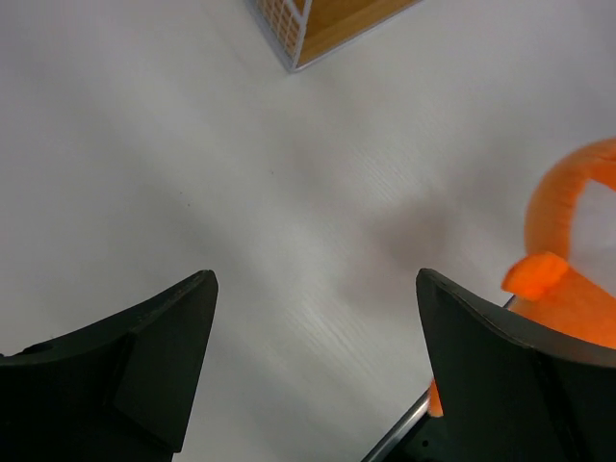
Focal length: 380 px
depth reading for pixel column 8, row 292: 330 millimetres
pixel column 258, row 141 depth from viewpoint: 374 millimetres
lens-to-pixel column 131, row 156 distance: 354 millimetres
range pixel column 403, row 213 to pixel column 150, row 435: 338 millimetres
